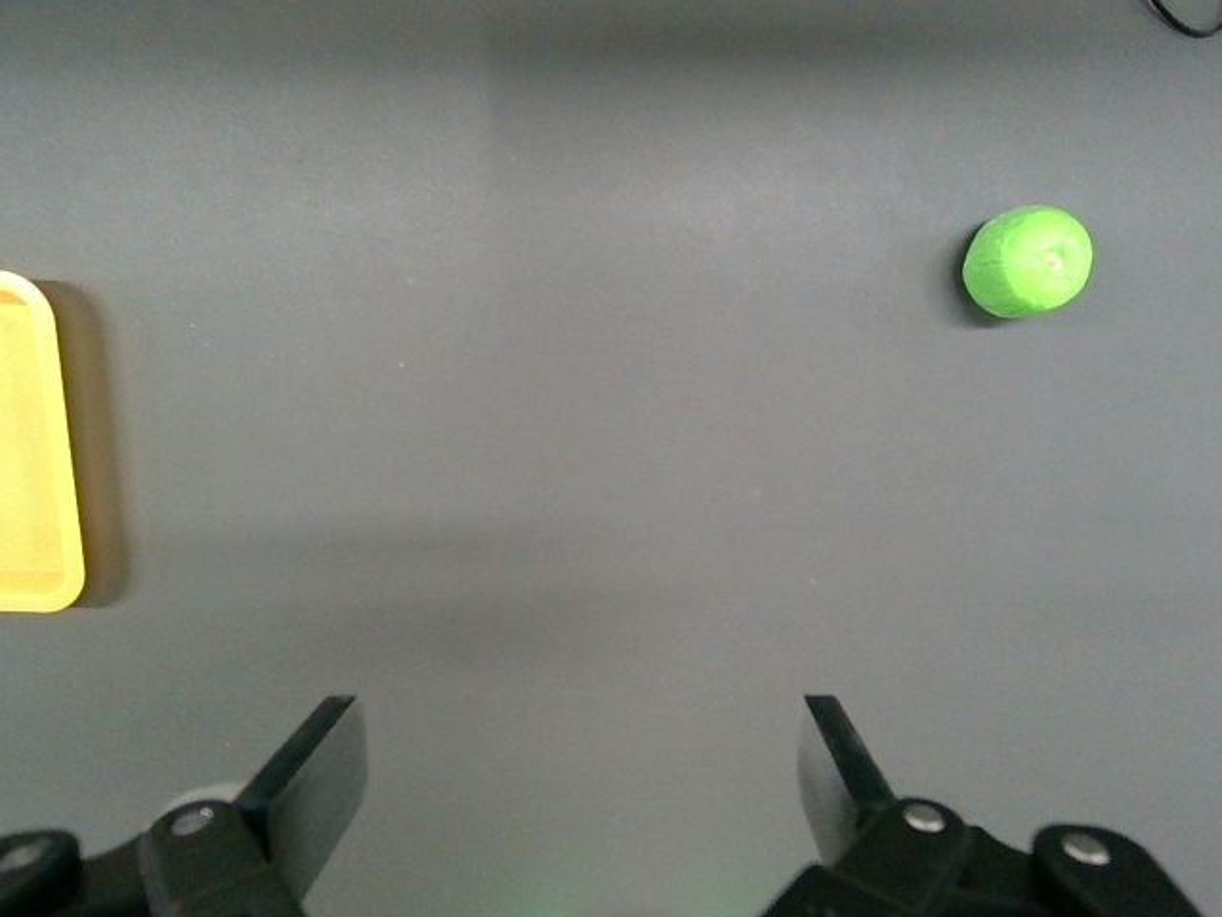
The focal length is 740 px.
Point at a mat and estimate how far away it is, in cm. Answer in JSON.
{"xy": [577, 744], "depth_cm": 62.0}
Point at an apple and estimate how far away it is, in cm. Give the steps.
Position in the image: (1030, 260)
Edges: (1012, 209), (1040, 312)
Size in the image = sqrt((1040 - 1012)^2 + (312 - 209)^2) = 107 px
True size: about 7.2 cm
Depth = focal length * true size / size in the image = 740 * 7.2 / 107 = 49.8 cm
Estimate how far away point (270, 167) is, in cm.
53.5
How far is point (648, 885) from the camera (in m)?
0.65
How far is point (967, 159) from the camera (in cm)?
52.5
